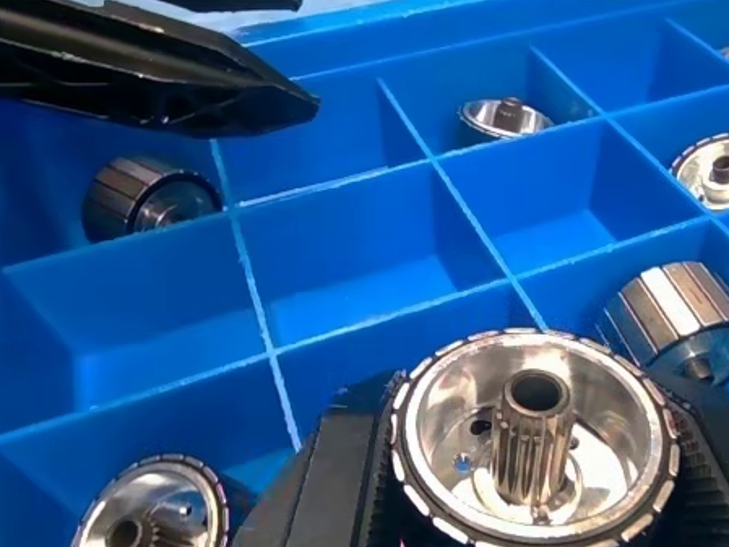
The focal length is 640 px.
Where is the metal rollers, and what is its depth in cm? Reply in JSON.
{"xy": [534, 473], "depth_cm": 7.8}
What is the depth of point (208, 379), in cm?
12.5
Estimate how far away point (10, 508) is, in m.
0.111
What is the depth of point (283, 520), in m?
0.065
